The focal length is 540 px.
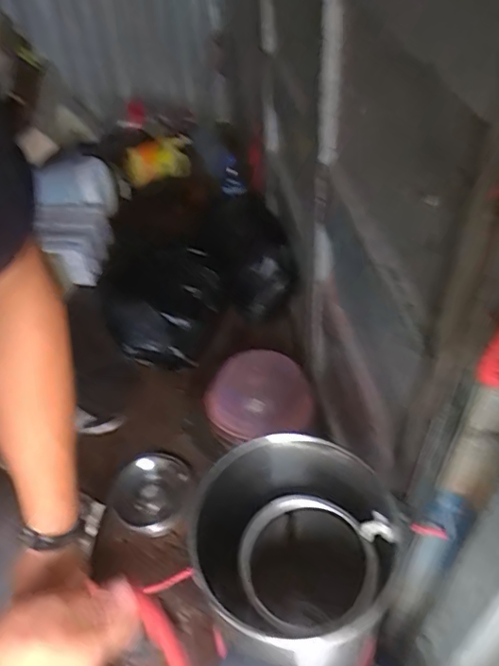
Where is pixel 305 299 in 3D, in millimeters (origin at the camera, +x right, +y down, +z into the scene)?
(162, -96, 1542)

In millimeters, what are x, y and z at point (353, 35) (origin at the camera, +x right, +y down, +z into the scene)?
(167, -476, 850)

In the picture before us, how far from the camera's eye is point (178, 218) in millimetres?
1995

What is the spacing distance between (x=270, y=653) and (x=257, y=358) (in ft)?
3.345

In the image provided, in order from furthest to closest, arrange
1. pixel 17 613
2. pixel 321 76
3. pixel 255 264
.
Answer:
pixel 255 264
pixel 321 76
pixel 17 613

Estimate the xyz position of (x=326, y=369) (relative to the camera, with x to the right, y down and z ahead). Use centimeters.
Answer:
(20.9, 10.0, 145.3)

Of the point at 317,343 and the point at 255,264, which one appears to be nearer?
the point at 317,343

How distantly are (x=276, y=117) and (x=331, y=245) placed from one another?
0.664m

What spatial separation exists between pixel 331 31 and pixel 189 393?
1.044m

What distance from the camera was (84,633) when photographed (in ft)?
1.409

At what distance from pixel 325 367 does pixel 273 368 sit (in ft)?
0.636

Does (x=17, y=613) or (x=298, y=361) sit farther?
(x=298, y=361)

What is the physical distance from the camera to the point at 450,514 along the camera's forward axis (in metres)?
0.737

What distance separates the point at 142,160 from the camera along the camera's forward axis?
7.805ft

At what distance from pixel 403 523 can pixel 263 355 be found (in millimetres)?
982

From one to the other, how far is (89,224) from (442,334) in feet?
5.709

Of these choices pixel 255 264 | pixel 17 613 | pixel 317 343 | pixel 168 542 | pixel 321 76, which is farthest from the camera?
pixel 255 264

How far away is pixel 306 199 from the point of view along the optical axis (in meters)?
1.528

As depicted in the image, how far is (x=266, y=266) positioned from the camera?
5.346 ft

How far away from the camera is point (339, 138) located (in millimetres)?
997

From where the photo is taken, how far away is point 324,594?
0.846 m

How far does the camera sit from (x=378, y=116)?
0.800m

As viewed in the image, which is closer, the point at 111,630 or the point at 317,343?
the point at 111,630
